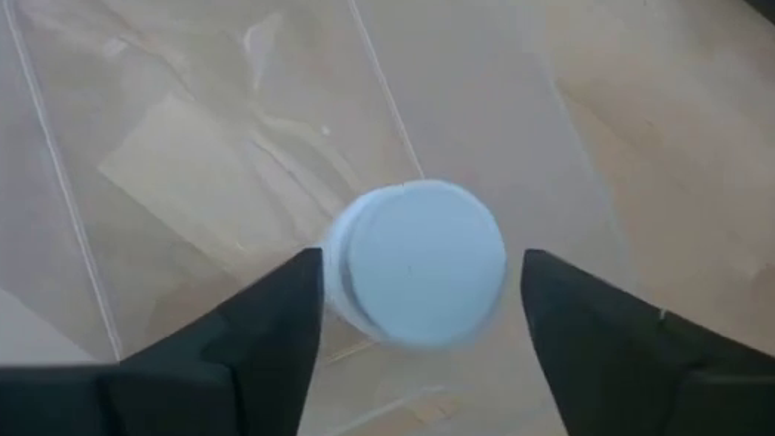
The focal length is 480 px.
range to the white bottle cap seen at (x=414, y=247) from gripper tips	1.3 cm
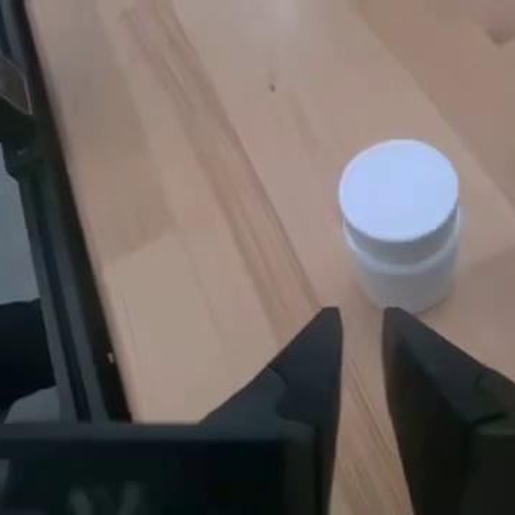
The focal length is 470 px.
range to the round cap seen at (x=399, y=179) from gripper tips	5.3 cm
